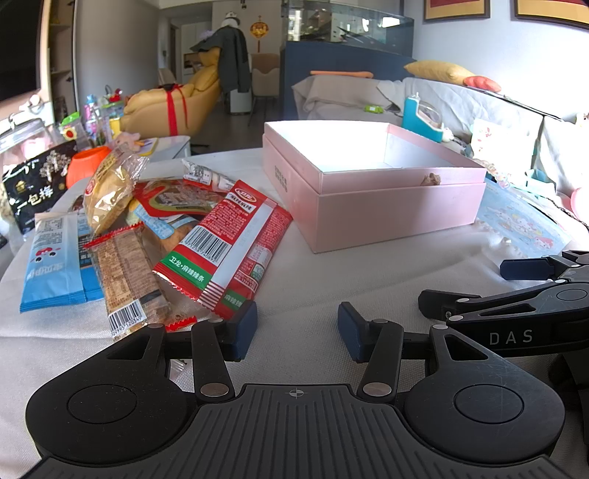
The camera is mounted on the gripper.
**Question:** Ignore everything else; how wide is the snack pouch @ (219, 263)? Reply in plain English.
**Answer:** I'd say 56mm.

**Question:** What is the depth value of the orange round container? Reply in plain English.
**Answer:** Estimated at 456mm.

